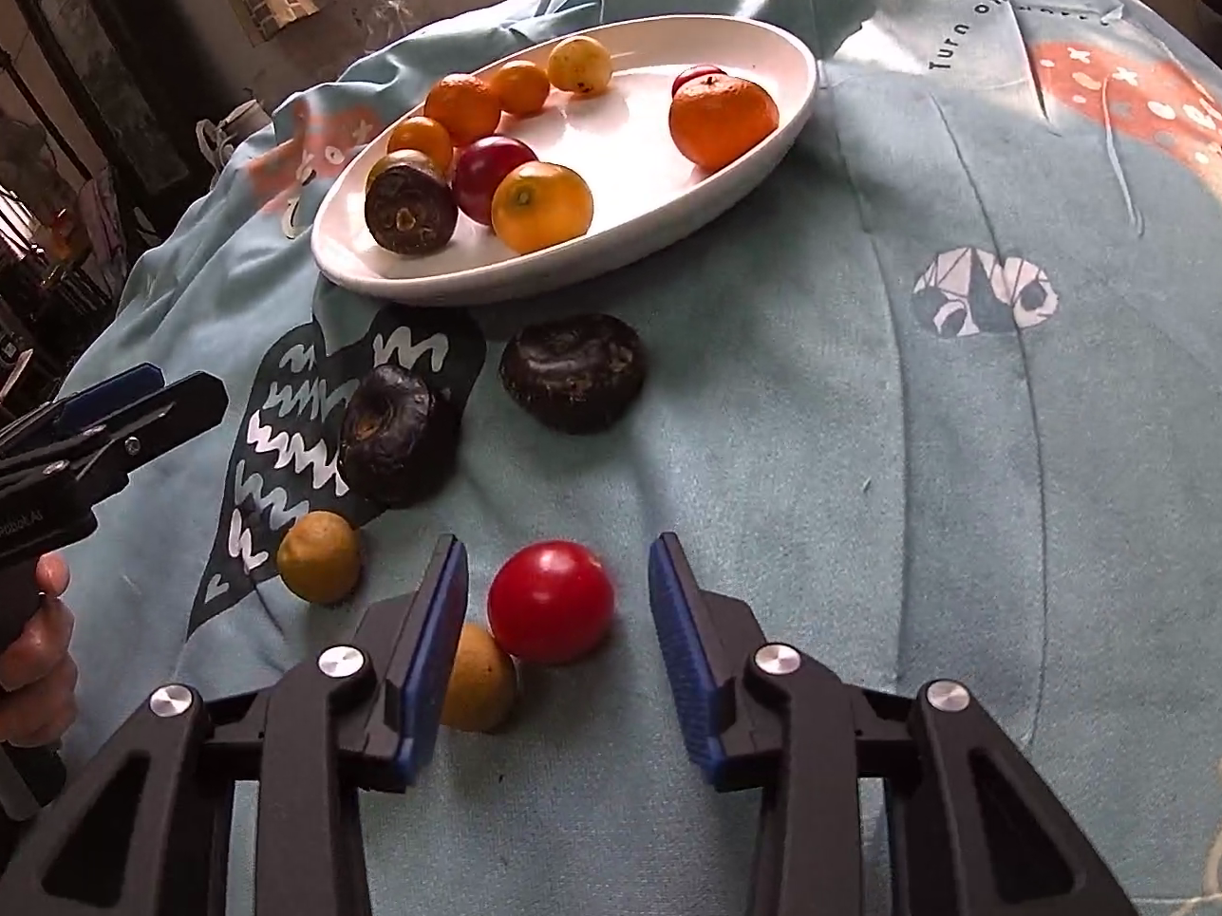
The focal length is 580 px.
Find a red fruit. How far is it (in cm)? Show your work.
Pixel: (549, 595)
Endpoints: (487, 602), (613, 602)
Apparent size = 613 - 487 = 126 px
True size ~ 2.9 cm
Distance = focal length * true size / apparent size = 580 * 2.9 / 126 = 13.3 cm
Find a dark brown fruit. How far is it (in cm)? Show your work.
Pixel: (575, 372)
Endpoints: (508, 392), (644, 359)
Apparent size = sqrt((644 - 508)**2 + (392 - 359)**2) = 140 px
True size ~ 4.1 cm
Distance = focal length * true size / apparent size = 580 * 4.1 / 140 = 17.0 cm
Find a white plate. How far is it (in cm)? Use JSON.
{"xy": [755, 51], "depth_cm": 25.0}
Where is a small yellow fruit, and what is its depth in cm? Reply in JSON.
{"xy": [317, 552], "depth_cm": 15.9}
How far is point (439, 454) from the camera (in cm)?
17.9
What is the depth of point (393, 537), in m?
0.18
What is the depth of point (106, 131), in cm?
129.5
